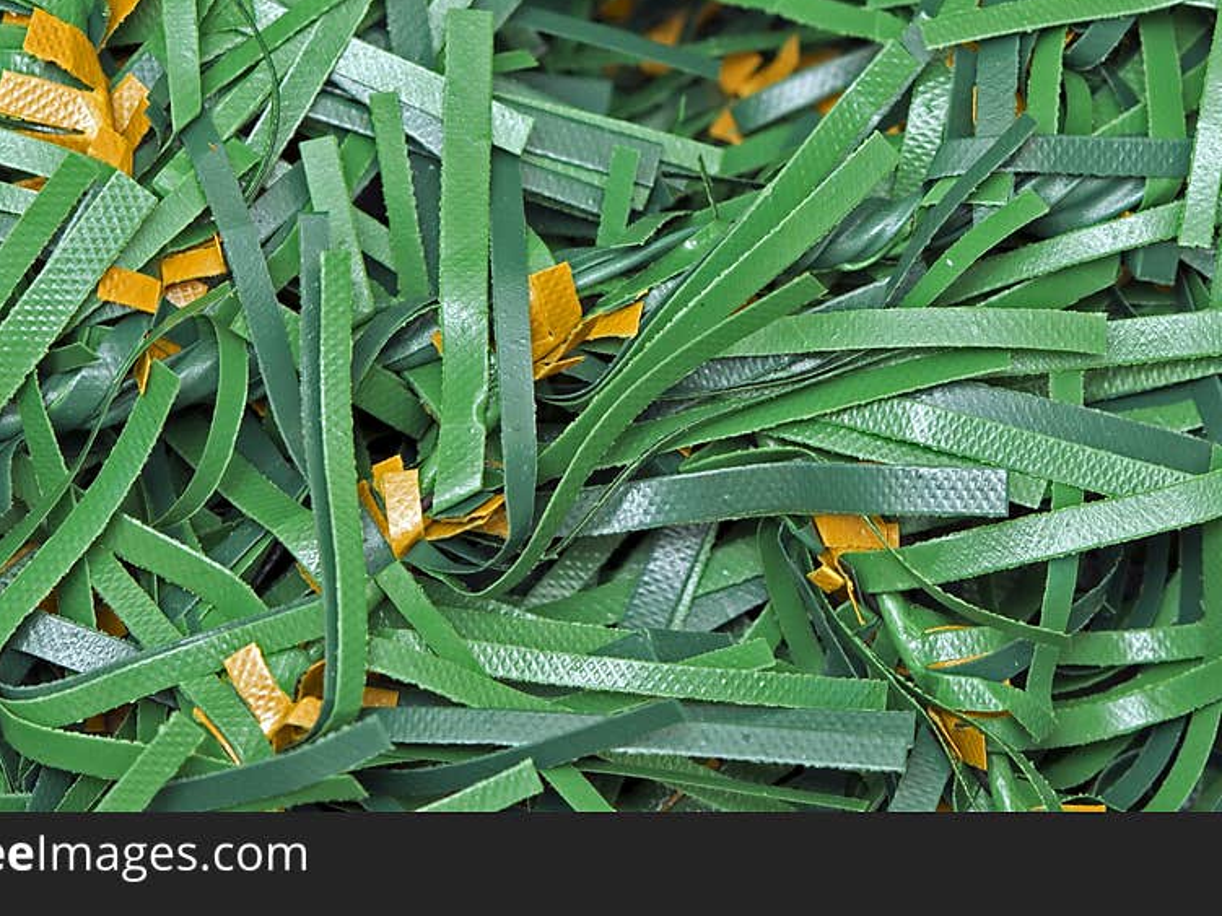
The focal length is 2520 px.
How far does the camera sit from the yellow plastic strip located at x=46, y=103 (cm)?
Somewhere near 30.4 centimetres.

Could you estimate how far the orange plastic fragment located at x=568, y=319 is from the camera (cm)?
It's 30.3 centimetres away.

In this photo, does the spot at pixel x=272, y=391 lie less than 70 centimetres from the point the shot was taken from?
Yes

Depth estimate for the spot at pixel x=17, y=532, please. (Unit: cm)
I'd say 29.8 centimetres.

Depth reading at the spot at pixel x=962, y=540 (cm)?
About 30.1 centimetres.

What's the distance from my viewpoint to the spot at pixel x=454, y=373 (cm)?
Its depth is about 29.9 centimetres.

